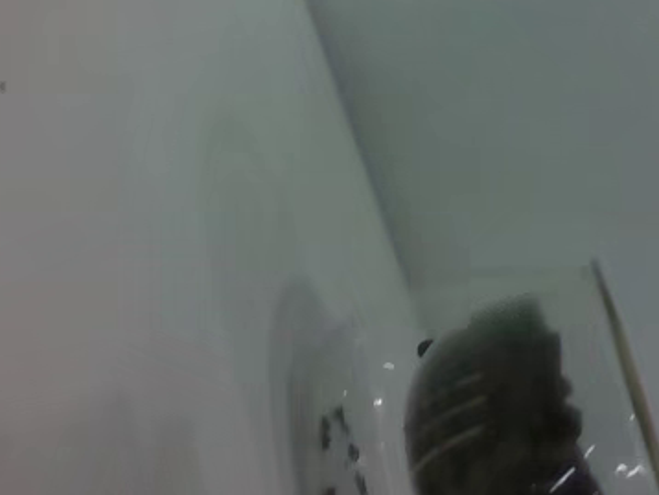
Work out how far the point at 348,227 is from the camera's viewpoint. Measure in mm. Just the number.
417
Find the depth of the point at 207,11. Measure in mm. Just the number.
290
Report the depth value at the point at 525,394. Measure in mm. Just the number.
236
I'd like to know the distance between the point at 265,361 and the point at 144,483. Measure in mm. Just the number.
86
Checking: how far is the point at 183,280 from the point at 207,11? Measure in mm. Just the number.
98
Is the distance from the camera to the point at 265,361 greater than the distance to the point at 183,280?
yes
Is the point at 144,483 out past 300mm from the camera?
no
